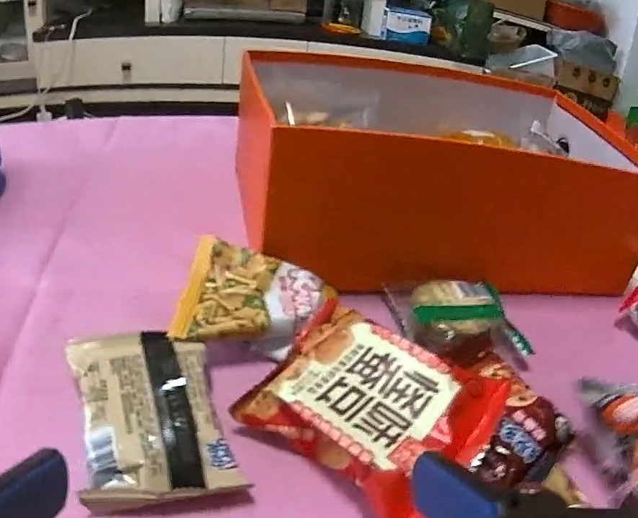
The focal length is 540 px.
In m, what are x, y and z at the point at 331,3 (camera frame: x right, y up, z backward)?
(0.061, 0.829, -1.611)

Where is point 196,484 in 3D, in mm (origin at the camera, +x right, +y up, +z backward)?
(-47, -88, -193)

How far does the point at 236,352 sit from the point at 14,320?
5.09 inches

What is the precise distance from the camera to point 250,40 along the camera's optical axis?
58.34 inches

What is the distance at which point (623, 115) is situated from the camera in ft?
5.73

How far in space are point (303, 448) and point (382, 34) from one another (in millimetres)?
1582

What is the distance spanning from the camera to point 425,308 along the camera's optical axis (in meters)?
0.29

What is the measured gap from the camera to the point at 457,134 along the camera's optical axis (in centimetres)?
43.8

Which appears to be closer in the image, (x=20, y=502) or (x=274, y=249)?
(x=20, y=502)

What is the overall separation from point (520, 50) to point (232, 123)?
4.945 ft

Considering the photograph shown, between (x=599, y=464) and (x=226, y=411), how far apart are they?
0.20 meters

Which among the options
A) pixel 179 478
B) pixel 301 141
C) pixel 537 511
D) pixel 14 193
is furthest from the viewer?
pixel 14 193

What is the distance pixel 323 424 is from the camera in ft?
0.68

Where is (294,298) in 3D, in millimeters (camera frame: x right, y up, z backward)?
(-13, -20, -278)

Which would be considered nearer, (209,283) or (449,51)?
(209,283)

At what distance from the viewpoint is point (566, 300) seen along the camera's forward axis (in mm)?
359

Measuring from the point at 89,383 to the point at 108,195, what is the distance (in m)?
0.21

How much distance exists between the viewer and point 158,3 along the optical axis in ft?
4.71

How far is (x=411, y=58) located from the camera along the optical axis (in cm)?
157.9

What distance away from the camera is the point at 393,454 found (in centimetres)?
19.5

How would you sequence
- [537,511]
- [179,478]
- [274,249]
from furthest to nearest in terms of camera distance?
1. [274,249]
2. [179,478]
3. [537,511]

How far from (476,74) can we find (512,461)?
13.09 inches

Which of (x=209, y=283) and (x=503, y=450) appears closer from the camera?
(x=503, y=450)
